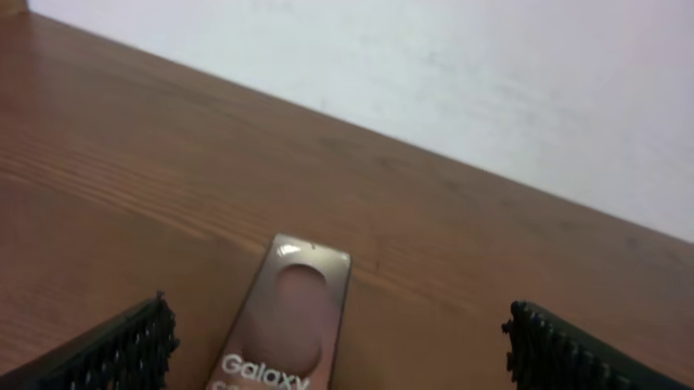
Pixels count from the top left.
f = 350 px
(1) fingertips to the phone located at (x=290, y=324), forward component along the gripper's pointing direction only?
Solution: ~122 millimeters
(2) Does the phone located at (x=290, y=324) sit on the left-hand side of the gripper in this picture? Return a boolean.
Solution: true
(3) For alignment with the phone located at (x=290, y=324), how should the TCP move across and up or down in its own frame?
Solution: left 44 millimeters, down 129 millimeters
